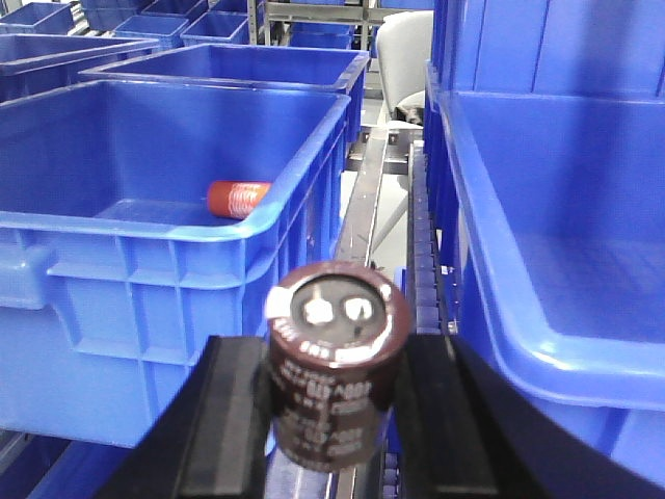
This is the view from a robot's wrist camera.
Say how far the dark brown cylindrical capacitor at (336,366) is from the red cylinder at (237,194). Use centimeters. About 58.5 cm apart.
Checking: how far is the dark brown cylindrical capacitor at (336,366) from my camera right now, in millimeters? Close to 89 mm.
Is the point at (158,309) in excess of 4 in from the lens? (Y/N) Y
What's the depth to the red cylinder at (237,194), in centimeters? It's roughly 65.7 cm from the lens.
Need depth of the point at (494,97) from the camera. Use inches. The camera is 22.6 in from the point at (494,97).
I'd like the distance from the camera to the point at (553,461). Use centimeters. 7.0 cm or so.
